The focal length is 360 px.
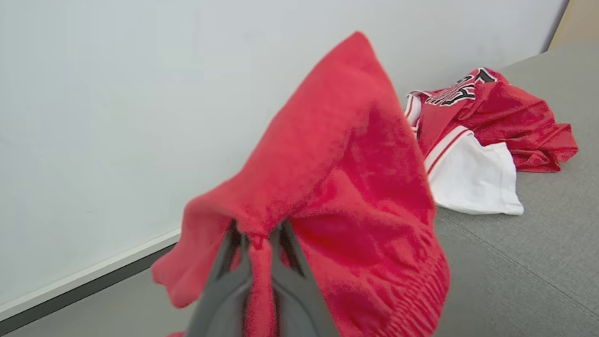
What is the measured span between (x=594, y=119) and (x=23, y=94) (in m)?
0.861

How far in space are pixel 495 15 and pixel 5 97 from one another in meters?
1.236

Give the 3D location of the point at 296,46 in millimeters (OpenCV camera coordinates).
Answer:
(-6, -238, 723)

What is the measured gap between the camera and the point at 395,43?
35.68 inches

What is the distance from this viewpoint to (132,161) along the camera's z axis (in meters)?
0.605

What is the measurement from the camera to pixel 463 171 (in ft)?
1.594

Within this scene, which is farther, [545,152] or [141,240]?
[141,240]

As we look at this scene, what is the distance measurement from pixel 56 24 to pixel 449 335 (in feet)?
2.162

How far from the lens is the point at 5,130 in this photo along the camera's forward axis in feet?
1.485

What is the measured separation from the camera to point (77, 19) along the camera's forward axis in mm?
456

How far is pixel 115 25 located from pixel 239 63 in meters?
0.223

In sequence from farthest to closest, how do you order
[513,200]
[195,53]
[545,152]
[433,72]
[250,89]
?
[433,72], [250,89], [195,53], [545,152], [513,200]

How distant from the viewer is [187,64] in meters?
0.590

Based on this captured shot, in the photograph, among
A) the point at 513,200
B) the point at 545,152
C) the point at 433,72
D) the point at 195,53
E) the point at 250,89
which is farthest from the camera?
the point at 433,72

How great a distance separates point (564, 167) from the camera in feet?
1.670

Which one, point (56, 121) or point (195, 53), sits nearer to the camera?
point (56, 121)

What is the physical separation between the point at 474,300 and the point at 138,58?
1.860 feet

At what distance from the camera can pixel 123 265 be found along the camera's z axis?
68.0cm

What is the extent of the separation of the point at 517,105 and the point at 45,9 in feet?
2.059

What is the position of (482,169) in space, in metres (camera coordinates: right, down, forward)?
(0.229, 0.002, 0.481)

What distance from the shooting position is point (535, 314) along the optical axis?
0.401m

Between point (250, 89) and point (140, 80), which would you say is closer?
point (140, 80)

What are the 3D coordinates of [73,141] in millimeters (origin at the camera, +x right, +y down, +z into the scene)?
(-353, -44, 522)
